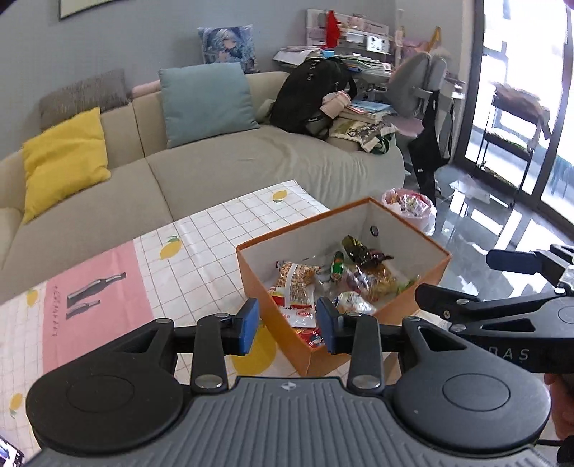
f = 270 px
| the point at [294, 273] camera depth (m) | 0.426 |
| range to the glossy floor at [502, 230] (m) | 1.456 |
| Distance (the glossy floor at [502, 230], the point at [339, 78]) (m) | 1.511 |
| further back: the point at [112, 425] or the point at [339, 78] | point at [339, 78] |
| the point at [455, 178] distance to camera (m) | 1.737 |
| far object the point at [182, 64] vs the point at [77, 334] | point at [182, 64] |
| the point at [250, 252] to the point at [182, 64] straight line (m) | 1.300 |
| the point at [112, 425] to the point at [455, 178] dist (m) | 2.218 |
